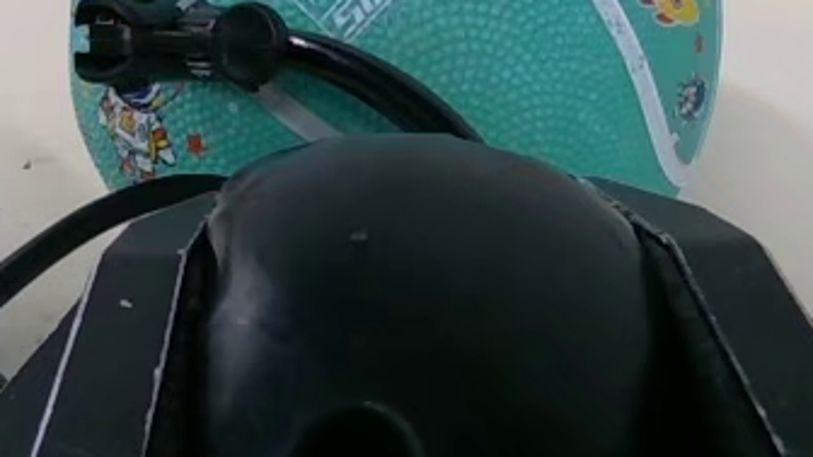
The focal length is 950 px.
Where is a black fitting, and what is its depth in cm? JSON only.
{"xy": [146, 37], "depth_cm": 19.0}
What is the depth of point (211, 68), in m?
0.19
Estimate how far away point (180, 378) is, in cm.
6.7
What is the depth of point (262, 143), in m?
0.20
